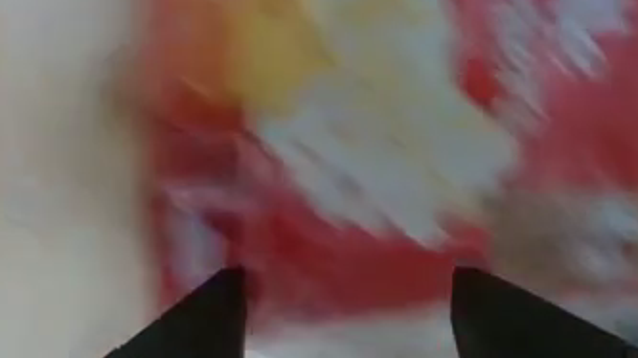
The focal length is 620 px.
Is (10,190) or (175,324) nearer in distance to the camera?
(175,324)

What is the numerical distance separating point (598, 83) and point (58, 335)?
0.395ft

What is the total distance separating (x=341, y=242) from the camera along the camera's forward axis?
0.122 meters

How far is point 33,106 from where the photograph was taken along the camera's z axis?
10.9cm

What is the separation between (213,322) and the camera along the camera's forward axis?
0.268 feet

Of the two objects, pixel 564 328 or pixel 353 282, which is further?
pixel 353 282

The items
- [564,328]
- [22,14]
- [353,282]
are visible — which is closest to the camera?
[564,328]

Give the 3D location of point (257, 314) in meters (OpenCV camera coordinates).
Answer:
(-0.013, 0.027, 0.125)

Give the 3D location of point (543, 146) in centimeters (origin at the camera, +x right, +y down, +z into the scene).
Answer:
(4.4, -0.6, 12.4)

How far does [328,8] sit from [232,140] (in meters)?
0.030

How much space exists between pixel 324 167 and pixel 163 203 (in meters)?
0.032

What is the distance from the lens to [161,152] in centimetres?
11.6

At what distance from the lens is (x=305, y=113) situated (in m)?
0.114

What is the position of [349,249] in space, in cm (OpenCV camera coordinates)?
(0.6, 1.4, 12.2)

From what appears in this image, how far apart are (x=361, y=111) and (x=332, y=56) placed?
0.45 inches

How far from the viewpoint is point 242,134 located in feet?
0.376

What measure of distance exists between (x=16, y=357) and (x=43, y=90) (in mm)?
57

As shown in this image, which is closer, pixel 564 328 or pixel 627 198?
pixel 564 328

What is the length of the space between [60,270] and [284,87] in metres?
0.058

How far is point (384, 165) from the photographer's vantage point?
0.119 metres

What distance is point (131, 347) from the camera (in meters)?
0.074

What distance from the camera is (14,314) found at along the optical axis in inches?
4.80

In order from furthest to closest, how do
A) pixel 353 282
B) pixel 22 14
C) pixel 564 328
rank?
1. pixel 353 282
2. pixel 22 14
3. pixel 564 328
